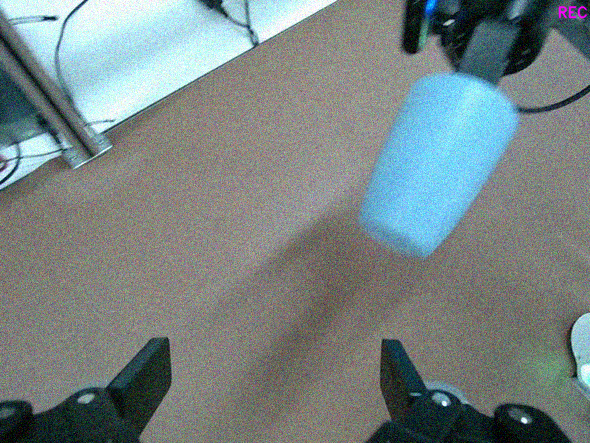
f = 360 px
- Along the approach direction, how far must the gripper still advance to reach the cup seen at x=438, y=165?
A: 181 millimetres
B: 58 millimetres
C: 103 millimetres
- C: 103 millimetres
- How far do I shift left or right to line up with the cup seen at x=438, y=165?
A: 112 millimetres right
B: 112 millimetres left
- A: 112 millimetres right
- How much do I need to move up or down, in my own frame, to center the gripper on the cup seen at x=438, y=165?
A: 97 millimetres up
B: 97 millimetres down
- A: 97 millimetres up
